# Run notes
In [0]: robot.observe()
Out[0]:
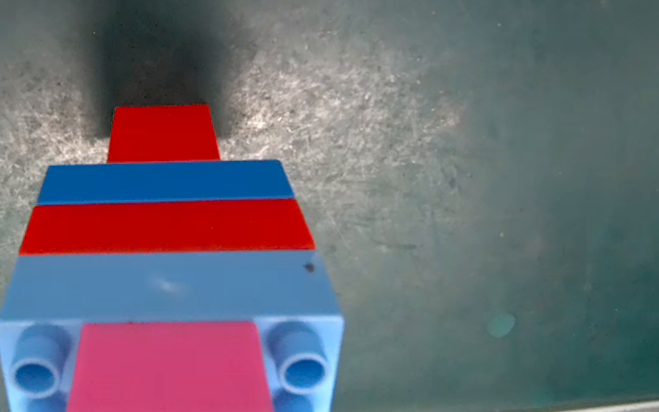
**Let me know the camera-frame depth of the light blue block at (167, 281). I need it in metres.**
0.094

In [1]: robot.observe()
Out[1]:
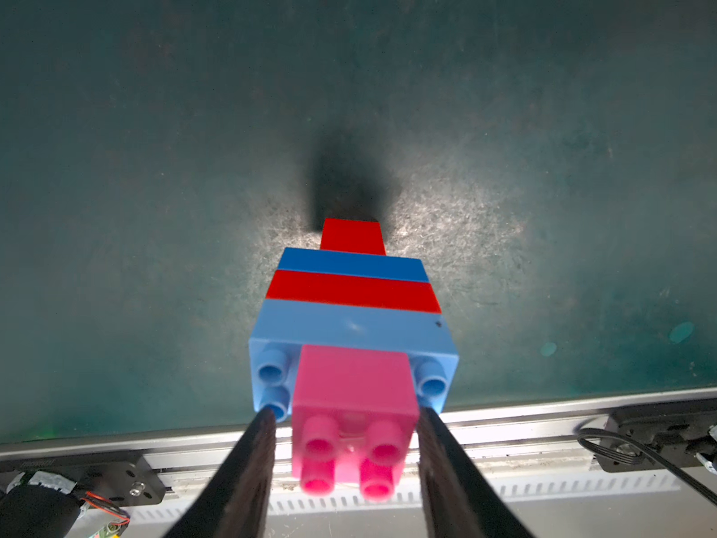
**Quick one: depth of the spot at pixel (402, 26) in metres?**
0.130

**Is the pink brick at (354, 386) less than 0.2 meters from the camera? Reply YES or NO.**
YES

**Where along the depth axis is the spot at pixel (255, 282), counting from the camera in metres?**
0.189

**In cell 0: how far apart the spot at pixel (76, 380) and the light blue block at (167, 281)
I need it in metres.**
0.024

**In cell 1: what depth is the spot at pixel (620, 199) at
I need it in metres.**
0.167

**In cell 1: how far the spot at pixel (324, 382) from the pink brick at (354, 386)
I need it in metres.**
0.008

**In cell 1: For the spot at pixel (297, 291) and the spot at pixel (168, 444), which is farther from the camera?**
spot at pixel (168, 444)

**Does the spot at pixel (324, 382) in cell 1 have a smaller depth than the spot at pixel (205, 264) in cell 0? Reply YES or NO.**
YES

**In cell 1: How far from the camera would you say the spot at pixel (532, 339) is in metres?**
0.210

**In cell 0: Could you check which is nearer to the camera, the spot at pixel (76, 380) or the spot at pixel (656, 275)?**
spot at pixel (76, 380)

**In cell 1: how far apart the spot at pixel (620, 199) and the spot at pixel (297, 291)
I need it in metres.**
0.178

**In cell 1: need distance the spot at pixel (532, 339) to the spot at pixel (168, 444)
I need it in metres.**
0.304

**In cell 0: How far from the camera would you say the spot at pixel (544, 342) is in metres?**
0.264

